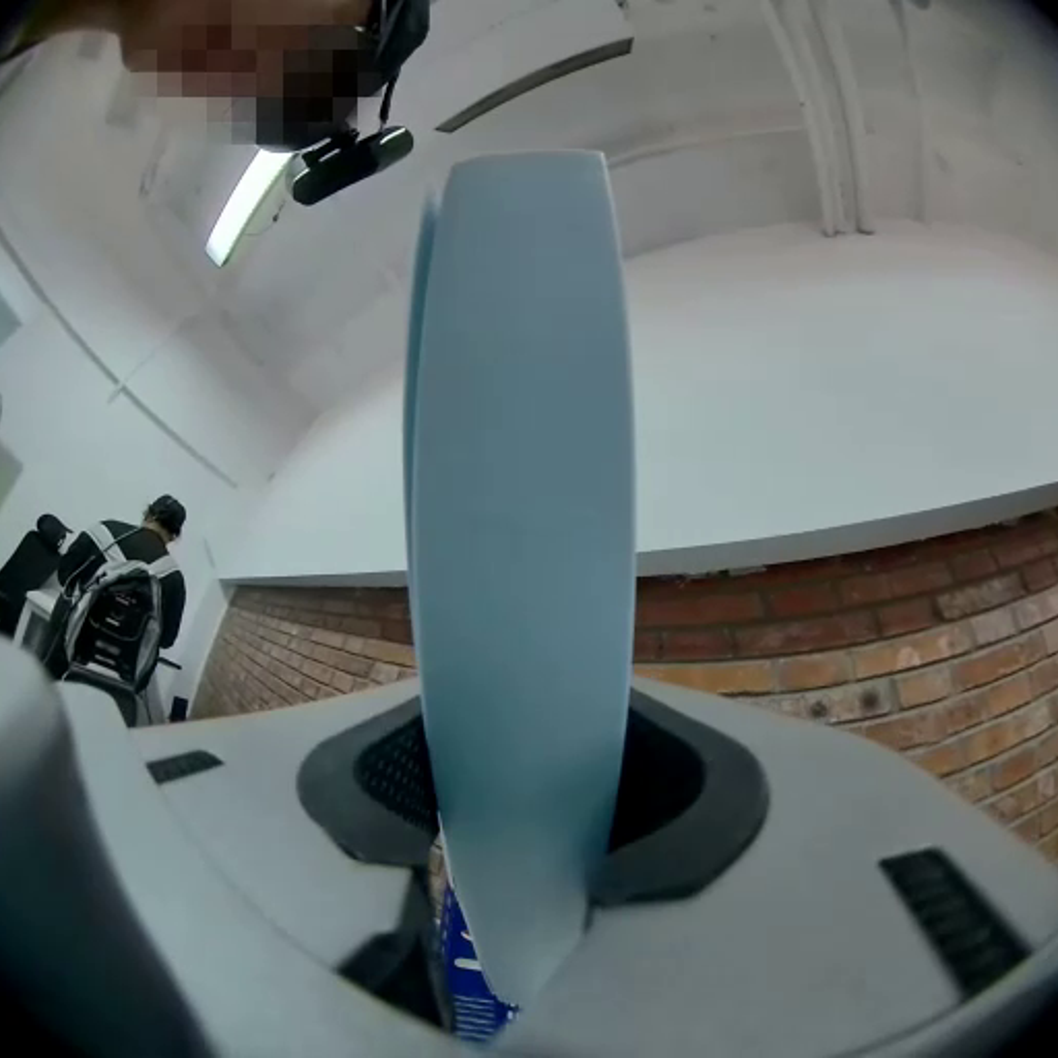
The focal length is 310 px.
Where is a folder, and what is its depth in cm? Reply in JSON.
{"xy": [517, 556], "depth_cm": 6.6}
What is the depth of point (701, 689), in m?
0.415
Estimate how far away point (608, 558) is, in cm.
6.8
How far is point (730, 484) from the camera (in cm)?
40.8
